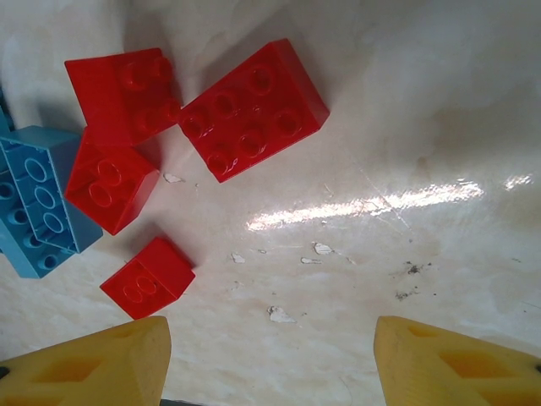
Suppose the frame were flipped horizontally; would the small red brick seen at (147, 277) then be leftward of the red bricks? no
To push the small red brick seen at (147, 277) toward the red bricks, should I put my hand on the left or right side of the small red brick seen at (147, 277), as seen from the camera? left
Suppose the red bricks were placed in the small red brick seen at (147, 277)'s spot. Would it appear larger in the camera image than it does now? no
